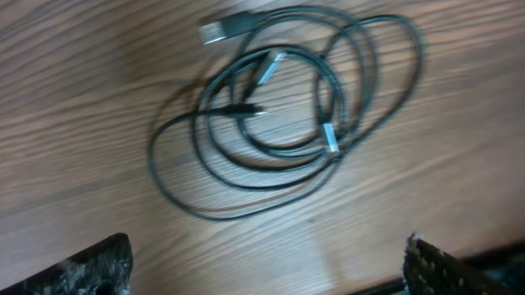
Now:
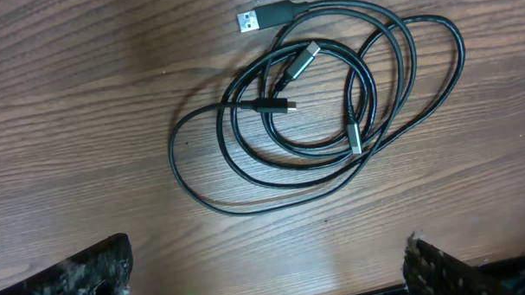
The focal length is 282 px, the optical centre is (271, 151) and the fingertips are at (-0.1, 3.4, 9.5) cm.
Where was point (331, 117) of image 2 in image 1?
[304, 118]
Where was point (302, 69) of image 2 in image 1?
[267, 74]
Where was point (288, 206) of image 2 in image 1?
[272, 208]
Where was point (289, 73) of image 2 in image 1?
[255, 80]
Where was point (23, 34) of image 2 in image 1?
out of view
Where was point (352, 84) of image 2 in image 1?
[319, 85]
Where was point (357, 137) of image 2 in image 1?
[331, 136]
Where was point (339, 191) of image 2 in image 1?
[321, 190]
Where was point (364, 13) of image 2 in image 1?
[322, 17]
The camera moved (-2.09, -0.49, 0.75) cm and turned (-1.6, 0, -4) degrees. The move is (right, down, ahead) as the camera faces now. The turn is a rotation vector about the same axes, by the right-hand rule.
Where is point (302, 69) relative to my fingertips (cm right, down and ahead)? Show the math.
Same point in image 1: (267, 74)
Lens distortion: small
Corrected for the turn = (267, 74) rotated by (1.6, 0, 4) degrees = (273, 65)
Disparity in x = 273 - 302 = -29 px
Pixels from centre = 273 - 271 = 2 px
Depth = (focal length * move right - pixels from centre * move ahead) / disparity = (282 * (-2.09) - 2 * 0.75) / (-29) = (-589.38 - 1.5) / (-29) = -590.88 / (-29) = 20.4 cm
Right of the camera = (x - centre x) * depth / focal length = (302 - 271) * 20.4 / 282 = 2.2 cm
Down from the camera = (y - centre y) * depth / focal length = (69 - 151) * 20.4 / 282 = -5.9 cm
Offset = (right, down, depth) - fingertips = (2.2, -5.9, 20.4) - (-0.1, 3.4, 9.5) = (2.3, -9.3, 10.9) cm
Would closing now pinch that exact spot? no
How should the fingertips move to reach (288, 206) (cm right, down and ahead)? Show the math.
Same point in image 1: (272, 208)
Lens distortion: small
Corrected for the turn = (272, 208) rotated by (1.6, 0, 4) degrees = (268, 200)
Disparity in x = 268 - 288 = -20 px
Pixels from centre = 268 - 271 = -3 px
Depth = (focal length * move right - pixels from centre * move ahead) / disparity = (282 * (-2.09) - (-3) * 0.75) / (-20) = (-589.38 - (-2.25)) / (-20) = -587.13 / (-20) = 29.4 cm
Right of the camera = (x - centre x) * depth / focal length = (288 - 271) * 29.4 / 282 = 1.8 cm
Down from the camera = (y - centre y) * depth / focal length = (206 - 151) * 29.4 / 282 = 5.7 cm
Offset = (right, down, depth) - fingertips = (1.8, 5.7, 29.4) - (-0.1, 3.4, 9.5) = (1.9, 2.3, 19.9) cm
Would closing now pinch that exact spot? no
